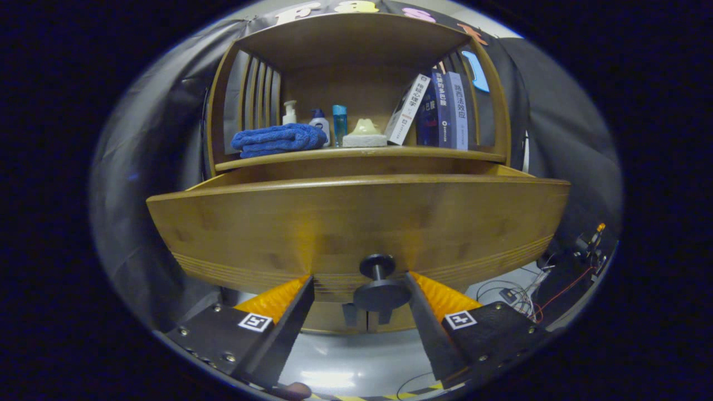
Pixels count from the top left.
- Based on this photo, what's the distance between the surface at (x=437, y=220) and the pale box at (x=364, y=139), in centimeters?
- 20.2 centimeters
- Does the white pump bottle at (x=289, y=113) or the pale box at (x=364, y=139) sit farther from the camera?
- the white pump bottle
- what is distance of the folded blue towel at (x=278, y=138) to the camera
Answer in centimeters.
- 27.9 centimeters
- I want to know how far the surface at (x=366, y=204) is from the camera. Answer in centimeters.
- 11.7 centimeters
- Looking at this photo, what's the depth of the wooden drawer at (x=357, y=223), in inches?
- 4.8 inches
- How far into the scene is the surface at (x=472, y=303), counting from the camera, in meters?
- 0.083 meters
